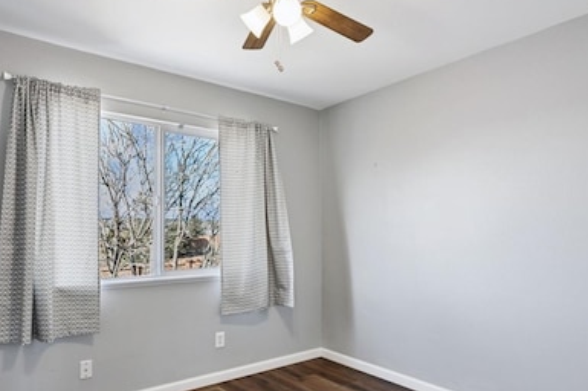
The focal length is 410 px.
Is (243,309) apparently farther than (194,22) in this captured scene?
Yes

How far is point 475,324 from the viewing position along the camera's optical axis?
2.74m

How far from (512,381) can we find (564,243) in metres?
0.95

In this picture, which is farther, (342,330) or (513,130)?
(342,330)

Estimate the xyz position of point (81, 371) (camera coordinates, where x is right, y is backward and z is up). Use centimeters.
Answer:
(-141, -277, -119)

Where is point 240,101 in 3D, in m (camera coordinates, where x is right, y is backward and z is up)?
(-0.45, -3.71, 0.80)

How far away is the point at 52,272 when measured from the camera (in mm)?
2642

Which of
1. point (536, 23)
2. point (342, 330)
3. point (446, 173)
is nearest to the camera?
point (536, 23)

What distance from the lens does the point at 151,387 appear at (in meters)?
3.05

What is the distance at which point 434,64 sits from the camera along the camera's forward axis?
3.10 m

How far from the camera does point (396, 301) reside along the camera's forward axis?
334 centimetres

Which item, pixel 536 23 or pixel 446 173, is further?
pixel 446 173

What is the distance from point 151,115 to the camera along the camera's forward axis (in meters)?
3.26

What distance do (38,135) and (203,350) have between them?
193 centimetres

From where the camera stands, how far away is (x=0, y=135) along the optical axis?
2653mm

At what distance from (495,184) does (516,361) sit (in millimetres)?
1159

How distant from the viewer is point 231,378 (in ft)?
11.1

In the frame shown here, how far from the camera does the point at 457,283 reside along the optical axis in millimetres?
2892

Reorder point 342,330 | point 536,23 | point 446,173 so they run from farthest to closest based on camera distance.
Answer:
point 342,330 > point 446,173 > point 536,23

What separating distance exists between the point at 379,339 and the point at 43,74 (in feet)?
10.3

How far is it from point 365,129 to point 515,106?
4.38 ft

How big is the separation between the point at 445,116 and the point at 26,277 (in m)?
2.96

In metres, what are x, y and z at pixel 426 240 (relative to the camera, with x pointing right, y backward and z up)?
(1.04, -3.13, -0.36)
